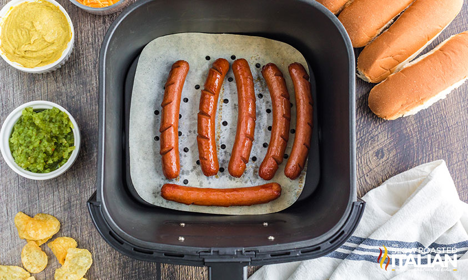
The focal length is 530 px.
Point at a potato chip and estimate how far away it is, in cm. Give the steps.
Pixel: (36, 226)
Opposite edges: (14, 224), (59, 228)
Apparent size = sqrt((59 - 14)^2 + (228 - 224)^2) = 45 px
True size: about 5.2 cm
Depth = focal length * true size / apparent size = 530 * 5.2 / 45 = 61.2 cm
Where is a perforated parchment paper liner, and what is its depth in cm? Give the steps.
Pixel: (225, 116)
Opposite edges: (200, 211), (212, 34)
Apparent size = sqrt((212 - 200)^2 + (211 - 34)^2) = 177 px
True size: about 20.6 cm
Depth = focal length * true size / apparent size = 530 * 20.6 / 177 = 61.7 cm
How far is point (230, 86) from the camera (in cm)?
63.2
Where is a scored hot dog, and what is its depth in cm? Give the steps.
Pixel: (221, 195)
Opposite edges: (161, 195), (280, 195)
Apparent size = 280 - 161 = 119 px
True size: about 13.2 cm
Depth = focal length * true size / apparent size = 530 * 13.2 / 119 = 58.8 cm
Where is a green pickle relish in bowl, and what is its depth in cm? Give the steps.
Pixel: (42, 140)
Opposite edges: (20, 166), (64, 112)
Apparent size = sqrt((64 - 20)^2 + (166 - 112)^2) = 70 px
True size: about 7.7 cm
Depth = focal length * true size / apparent size = 530 * 7.7 / 70 = 58.3 cm
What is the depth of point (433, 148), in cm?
65.3
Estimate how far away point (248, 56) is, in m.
0.631
